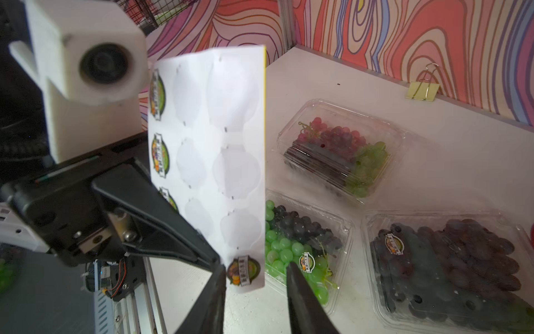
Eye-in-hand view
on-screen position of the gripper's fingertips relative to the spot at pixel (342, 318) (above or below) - above
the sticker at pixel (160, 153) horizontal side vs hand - left
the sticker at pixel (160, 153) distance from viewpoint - 10.5 cm
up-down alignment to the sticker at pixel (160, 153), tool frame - 4.7 cm up
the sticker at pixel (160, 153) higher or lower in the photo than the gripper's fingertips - higher
